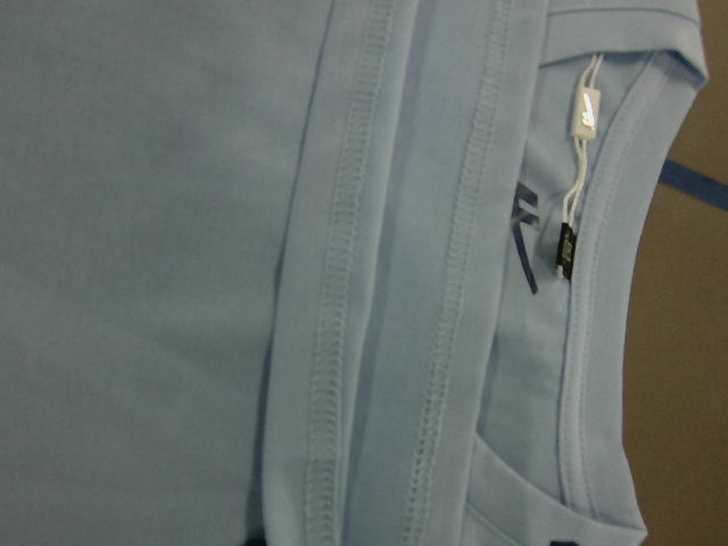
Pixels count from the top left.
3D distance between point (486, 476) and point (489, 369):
3.2 centimetres
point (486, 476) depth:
16.0 centimetres
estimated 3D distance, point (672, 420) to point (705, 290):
4.8 centimetres
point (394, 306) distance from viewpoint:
16.0 centimetres
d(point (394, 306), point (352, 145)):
5.1 centimetres
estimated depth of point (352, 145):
16.2 centimetres
